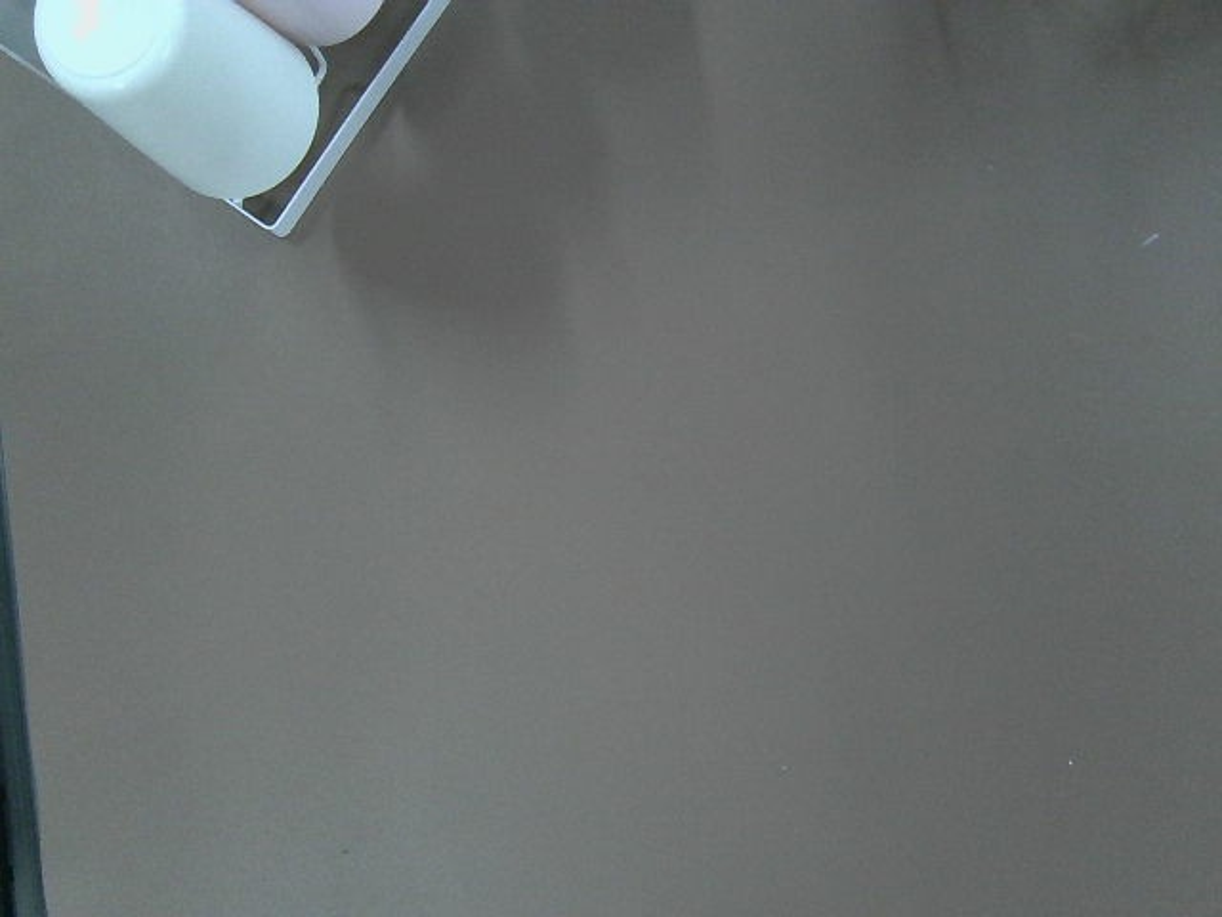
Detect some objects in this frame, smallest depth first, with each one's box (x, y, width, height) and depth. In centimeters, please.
white cup: [34, 0, 285, 199]; 32.8 cm
white metal rack: [0, 0, 451, 237]; 45.3 cm

